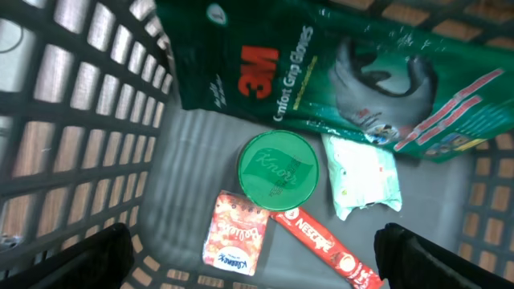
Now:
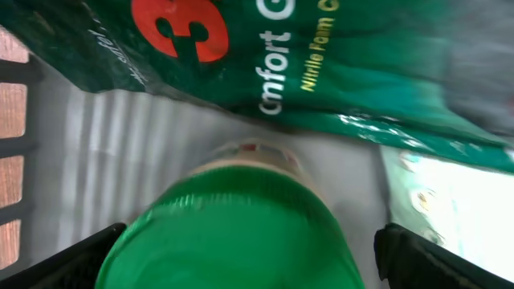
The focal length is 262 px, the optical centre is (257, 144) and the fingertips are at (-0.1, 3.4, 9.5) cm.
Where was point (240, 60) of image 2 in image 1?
[271, 98]
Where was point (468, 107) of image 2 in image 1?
[346, 115]
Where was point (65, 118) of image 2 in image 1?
[171, 122]
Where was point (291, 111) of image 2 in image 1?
[286, 119]
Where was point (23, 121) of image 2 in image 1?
[159, 121]
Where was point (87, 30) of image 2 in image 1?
[209, 82]
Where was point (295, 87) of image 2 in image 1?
[290, 108]
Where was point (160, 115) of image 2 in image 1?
[220, 123]
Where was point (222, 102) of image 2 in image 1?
[259, 114]
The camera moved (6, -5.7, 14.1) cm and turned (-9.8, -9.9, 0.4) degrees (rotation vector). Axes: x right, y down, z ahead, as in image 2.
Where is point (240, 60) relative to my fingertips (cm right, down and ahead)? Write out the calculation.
In image 1: (271, 98)
Lens distortion: small
Without the rotation = (271, 98) rotated by (9.8, 9.9, -0.4) degrees = (319, 48)
Disparity in x = 319 − 240 = 79 px
Pixels from centre = 319 − 257 = 62 px
Depth = (focal length × move right − pixels from centre × move ahead) / disparity = (262 × 6 − 62 × 14.1) / 79 = (1572 − 874.2) / 79 = 697.8 / 79 = 8.8 cm
Right of the camera = (x − centre x) × depth / focal length = (240 − 257) × 8.8 / 262 = -0.6 cm
Down from the camera = (y − centre y) × depth / focal length = (60 − 144) × 8.8 / 262 = -2.8 cm
From the fingertips = (right, down, depth) − fingertips = (-0.6, -2.8, 8.8) − (-0.1, 3.4, 9.5) = (-0.5, -6.2, -0.7) cm
If I closed now, would that point be between the fingertips? no
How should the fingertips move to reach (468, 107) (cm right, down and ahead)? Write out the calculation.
In image 1: (346, 115)
Lens distortion: small
Without the rotation = (346, 115) rotated by (9.8, 9.9, -0.4) degrees = (404, 63)
Disparity in x = 404 − 468 = -64 px
Pixels from centre = 404 − 257 = 147 px
Depth = (focal length × move right − pixels from centre × move ahead) / disparity = (262 × 6 − 147 × 14.1) / (-64) = (1572 − 2072.7) / (-64) = -500.7 / (-64) = 7.8 cm
Right of the camera = (x − centre x) × depth / focal length = (468 − 257) × 7.8 / 262 = 6.3 cm
Down from the camera = (y − centre y) × depth / focal length = (107 − 144) × 7.8 / 262 = -1.1 cm
From the fingertips = (right, down, depth) − fingertips = (6.3, -1.1, 7.8) − (-0.1, 3.4, 9.5) = (6.4, -4.5, -1.7) cm
If I closed now, would that point be between the fingertips? no
